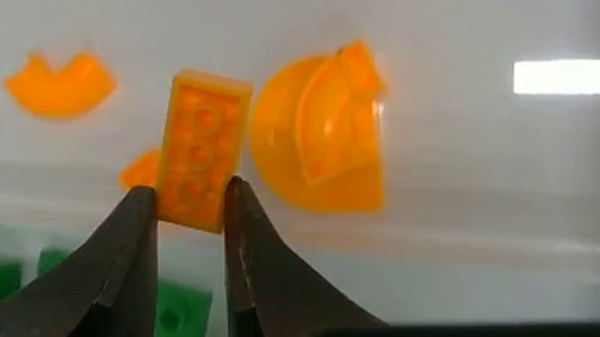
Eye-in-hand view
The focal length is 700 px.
Teleop here, how wide is the orange brick so I can set the jaws?
1.6 cm
Work out how long the orange brick is.
3.2 cm
camera to the orange brick distance pls
14.4 cm
